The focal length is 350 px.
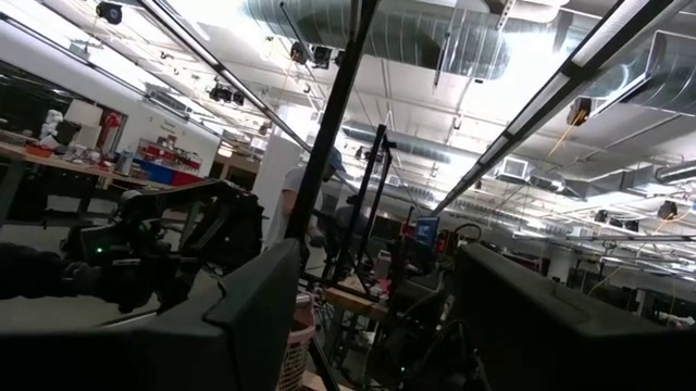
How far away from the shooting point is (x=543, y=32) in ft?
7.351

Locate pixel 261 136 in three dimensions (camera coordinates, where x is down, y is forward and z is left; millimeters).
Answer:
(-945, 5903, 1413)

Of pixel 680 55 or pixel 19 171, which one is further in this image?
pixel 19 171

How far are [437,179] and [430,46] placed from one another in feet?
10.778

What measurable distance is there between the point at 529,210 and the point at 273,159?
13.838ft

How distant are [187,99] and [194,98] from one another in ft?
0.358

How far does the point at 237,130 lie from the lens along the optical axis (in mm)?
5868

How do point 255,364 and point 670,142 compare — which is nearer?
point 255,364

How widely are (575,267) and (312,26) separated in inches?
203.62

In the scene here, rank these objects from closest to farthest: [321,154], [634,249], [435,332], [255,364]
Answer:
[255,364] → [435,332] → [321,154] → [634,249]

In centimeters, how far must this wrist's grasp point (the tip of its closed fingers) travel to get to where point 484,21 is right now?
258.5

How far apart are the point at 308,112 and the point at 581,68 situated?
14.553 feet

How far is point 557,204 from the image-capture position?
18.238 feet

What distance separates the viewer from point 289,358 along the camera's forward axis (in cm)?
60.3

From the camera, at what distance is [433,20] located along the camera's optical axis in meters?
2.375

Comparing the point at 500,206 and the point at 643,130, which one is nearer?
the point at 643,130

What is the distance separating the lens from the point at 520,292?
71 mm

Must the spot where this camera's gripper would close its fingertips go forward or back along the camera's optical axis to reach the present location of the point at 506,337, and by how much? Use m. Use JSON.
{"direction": "back", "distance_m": 0.032}

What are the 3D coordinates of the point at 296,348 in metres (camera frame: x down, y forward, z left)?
(0.272, 0.618, 0.087)

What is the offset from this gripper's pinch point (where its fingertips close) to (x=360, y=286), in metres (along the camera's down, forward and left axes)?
(0.594, 2.212, -0.083)

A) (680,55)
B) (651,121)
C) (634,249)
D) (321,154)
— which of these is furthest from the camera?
(634,249)

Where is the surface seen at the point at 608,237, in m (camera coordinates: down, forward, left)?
(0.684, 5.380, -4.023)

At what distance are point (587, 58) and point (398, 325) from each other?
194.4cm

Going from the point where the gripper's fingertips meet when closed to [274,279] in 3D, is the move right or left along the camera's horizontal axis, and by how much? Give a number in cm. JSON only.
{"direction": "left", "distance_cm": 2.7}

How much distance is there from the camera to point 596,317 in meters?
0.060

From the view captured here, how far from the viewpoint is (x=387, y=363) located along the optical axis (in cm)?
55.7

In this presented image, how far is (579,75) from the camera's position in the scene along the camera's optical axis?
1.959 m
